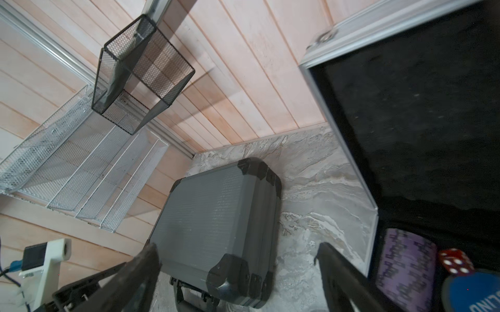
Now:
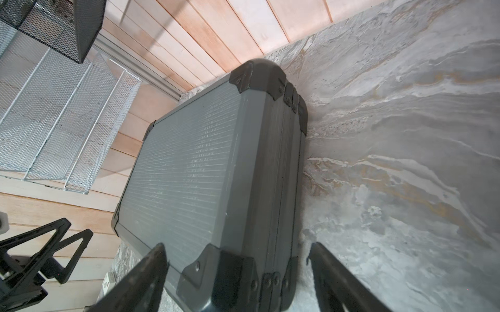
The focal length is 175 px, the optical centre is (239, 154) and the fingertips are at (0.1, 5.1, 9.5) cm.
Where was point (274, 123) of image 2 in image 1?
[260, 192]
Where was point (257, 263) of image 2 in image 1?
[249, 266]
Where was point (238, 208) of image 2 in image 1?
[241, 235]
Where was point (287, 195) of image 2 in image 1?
[267, 232]
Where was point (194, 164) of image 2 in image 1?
[215, 212]
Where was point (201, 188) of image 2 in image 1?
[220, 225]
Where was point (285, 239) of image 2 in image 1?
[265, 258]
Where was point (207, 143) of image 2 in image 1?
[223, 200]
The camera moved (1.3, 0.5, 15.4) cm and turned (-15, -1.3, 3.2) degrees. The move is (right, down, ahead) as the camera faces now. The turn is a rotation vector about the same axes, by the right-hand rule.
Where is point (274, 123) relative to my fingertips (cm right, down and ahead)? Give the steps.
Same point in image 1: (260, 192)
Lens distortion: small, but non-square pixels can throw off triangulation
Depth by eye ≈ 15.3 cm
Right of the camera ≈ 3.0 cm
Down from the camera ≈ -2.5 cm
From the fingertips = (right, down, depth) - fingertips = (3.0, -2.5, 15.3) - (0.1, 5.1, 9.5) = (2.9, -7.6, 5.8) cm
Between the fingers? no
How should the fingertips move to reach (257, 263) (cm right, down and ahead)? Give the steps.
Same point in image 1: (249, 266)
Lens distortion: small, but non-square pixels can throw off triangulation
Depth by eye ≈ 12.5 cm
Right of the camera ≈ 1.3 cm
Down from the camera ≈ 7.4 cm
From the fingertips = (right, down, depth) - fingertips = (1.3, 7.4, 12.5) - (0.1, 5.1, 9.5) = (1.2, 2.3, 3.0) cm
Between the fingers? no
